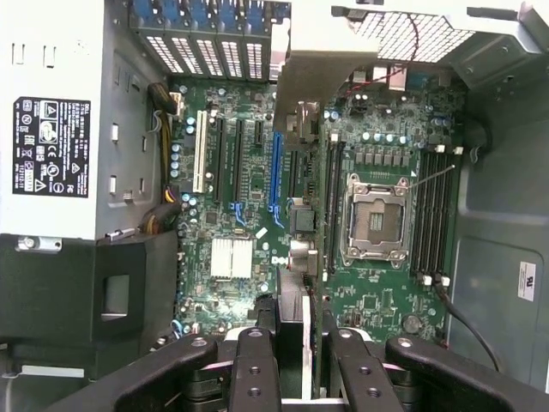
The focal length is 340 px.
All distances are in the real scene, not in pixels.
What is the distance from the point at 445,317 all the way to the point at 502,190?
15.9cm

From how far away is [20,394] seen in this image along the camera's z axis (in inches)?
9.77

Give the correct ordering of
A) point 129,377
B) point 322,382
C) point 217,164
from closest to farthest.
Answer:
1. point 129,377
2. point 322,382
3. point 217,164

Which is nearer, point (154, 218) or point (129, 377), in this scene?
point (129, 377)

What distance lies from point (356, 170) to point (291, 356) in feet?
0.949

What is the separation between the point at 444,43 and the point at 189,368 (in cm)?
32.6

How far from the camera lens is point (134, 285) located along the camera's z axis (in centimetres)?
25.2

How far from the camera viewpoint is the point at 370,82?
1.139ft

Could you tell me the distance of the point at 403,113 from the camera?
1.222ft

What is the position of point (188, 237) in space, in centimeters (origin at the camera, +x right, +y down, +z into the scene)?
(-9.4, 3.0, 37.2)

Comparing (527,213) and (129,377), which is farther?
(527,213)

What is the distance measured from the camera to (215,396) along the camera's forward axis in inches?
3.79

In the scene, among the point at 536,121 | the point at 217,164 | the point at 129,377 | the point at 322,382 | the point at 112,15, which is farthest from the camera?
the point at 217,164

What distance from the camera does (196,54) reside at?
0.301m

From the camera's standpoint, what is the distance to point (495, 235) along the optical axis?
31.9 centimetres

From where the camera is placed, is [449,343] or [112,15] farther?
[449,343]

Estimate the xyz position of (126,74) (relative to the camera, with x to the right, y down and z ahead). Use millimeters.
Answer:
(-114, -106, 261)

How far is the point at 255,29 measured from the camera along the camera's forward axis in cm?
25.7

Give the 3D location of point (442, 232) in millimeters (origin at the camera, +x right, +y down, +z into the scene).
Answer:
(189, 25, 376)

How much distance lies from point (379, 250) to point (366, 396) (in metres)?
0.318

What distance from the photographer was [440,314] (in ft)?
1.267

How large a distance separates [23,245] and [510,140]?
404 millimetres

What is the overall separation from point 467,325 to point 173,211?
30.6 cm
